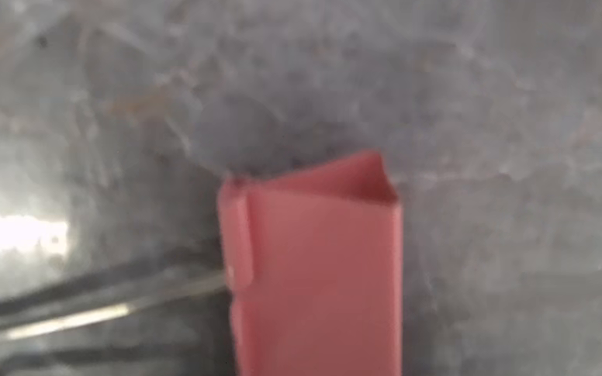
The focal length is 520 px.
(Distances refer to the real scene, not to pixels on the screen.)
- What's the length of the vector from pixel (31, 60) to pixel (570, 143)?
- around 87 mm
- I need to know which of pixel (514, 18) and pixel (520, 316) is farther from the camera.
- pixel (520, 316)
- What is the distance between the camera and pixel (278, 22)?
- around 75 mm
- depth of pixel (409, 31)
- around 78 mm
